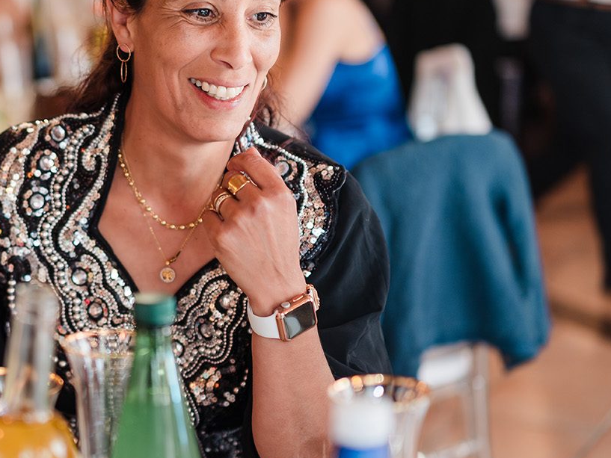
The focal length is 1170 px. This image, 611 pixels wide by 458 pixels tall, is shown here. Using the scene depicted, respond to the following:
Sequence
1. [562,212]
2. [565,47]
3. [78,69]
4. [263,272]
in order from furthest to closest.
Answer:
[562,212]
[565,47]
[78,69]
[263,272]

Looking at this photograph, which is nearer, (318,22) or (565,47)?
(318,22)

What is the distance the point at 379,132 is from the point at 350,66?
8.5 inches

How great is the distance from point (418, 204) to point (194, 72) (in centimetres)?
96

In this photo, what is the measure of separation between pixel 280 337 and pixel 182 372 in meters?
0.23

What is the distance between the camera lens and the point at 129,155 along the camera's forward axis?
5.21ft

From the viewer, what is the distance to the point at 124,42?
1.60m

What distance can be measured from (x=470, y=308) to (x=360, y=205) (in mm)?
1042

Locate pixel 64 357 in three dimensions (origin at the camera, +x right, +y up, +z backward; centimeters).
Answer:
(-30, -16, -142)

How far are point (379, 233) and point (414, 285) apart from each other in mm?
850

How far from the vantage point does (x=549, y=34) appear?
190 inches

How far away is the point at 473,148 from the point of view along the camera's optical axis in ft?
7.93

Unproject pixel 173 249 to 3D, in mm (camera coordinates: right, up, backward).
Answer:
(-175, -27, -1543)

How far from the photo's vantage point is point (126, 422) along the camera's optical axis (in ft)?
2.77

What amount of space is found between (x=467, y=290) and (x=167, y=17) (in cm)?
121

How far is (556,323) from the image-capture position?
4.38 m

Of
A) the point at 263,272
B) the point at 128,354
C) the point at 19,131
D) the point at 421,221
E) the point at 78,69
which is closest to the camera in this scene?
the point at 128,354

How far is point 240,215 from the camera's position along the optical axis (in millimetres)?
1314

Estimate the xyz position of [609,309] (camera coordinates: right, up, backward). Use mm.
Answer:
(1151, -306, -4559)

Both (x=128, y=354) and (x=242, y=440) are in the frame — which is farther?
(x=242, y=440)

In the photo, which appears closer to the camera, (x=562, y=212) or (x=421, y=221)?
(x=421, y=221)

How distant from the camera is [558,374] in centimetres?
390

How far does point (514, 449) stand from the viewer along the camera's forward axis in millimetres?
3288
